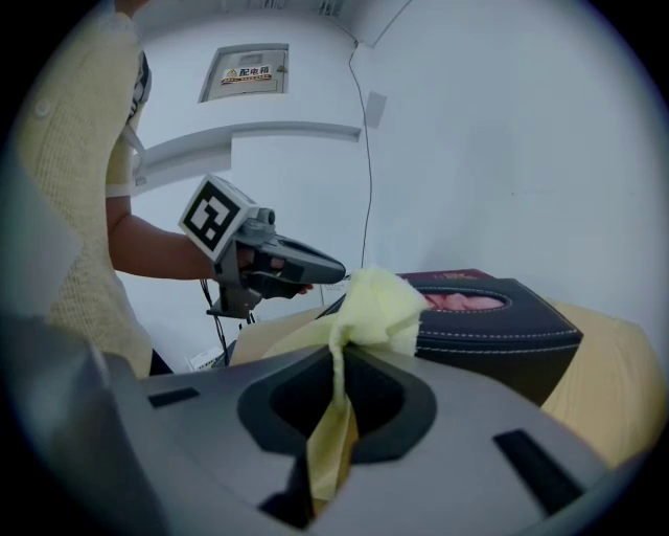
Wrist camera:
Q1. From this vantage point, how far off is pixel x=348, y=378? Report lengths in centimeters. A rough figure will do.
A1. 10 centimeters.

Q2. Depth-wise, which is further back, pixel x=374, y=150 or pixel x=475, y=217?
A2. Pixel x=374, y=150.

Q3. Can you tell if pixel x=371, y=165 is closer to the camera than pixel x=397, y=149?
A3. No.

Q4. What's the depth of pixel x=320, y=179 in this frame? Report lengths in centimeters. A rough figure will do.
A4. 72 centimeters.

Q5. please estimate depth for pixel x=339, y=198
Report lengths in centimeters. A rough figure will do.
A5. 77 centimeters.

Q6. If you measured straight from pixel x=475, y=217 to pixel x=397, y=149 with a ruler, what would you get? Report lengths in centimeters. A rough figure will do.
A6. 49 centimeters.

